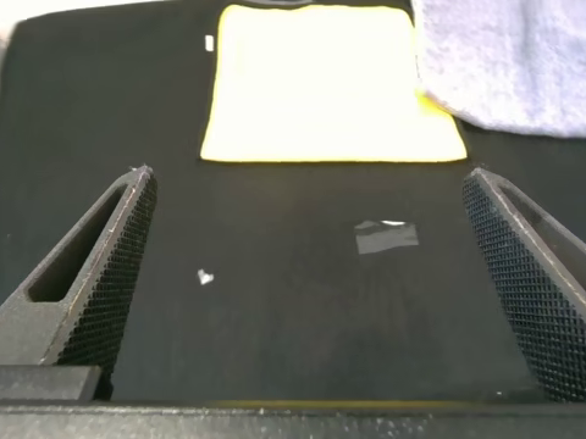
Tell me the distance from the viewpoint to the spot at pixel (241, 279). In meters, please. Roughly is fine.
0.37 meters.

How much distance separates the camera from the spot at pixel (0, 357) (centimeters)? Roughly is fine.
6 centimeters.

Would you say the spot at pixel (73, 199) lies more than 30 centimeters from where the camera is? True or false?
True.

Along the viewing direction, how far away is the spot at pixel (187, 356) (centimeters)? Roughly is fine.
33 centimeters.

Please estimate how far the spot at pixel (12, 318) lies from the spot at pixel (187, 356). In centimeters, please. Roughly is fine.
28 centimeters.

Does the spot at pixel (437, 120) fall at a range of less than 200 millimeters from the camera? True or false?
False.

